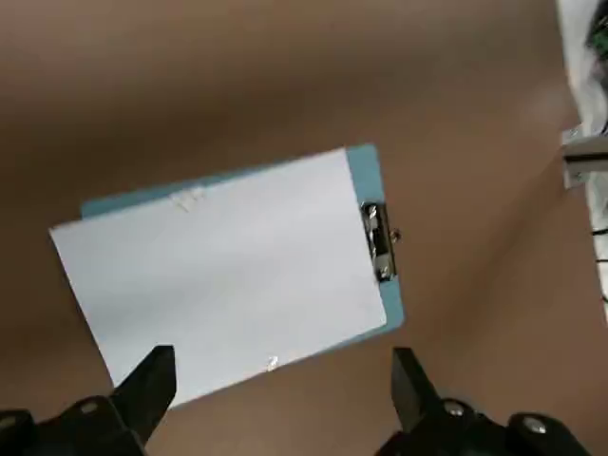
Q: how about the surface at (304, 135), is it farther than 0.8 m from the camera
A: No
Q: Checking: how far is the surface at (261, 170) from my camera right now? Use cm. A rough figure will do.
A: 39 cm
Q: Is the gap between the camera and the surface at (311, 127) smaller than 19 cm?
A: No
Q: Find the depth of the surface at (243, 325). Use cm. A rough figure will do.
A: 40 cm
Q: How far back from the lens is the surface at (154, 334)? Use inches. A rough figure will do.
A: 15 in
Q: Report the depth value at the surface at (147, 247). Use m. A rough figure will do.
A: 0.37 m
